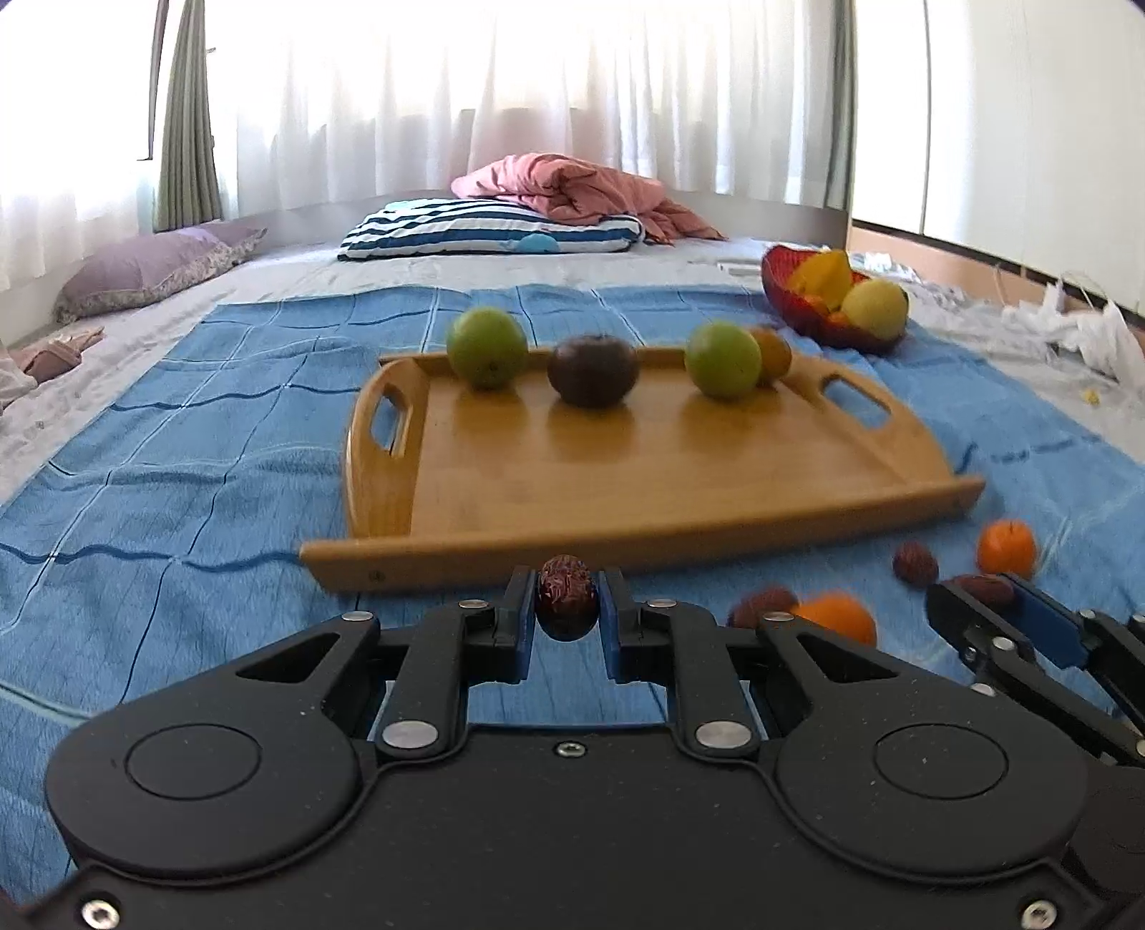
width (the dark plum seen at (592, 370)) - 0.064 meters.
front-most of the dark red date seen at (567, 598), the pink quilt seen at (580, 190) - The dark red date.
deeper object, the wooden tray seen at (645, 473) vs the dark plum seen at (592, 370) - The dark plum.
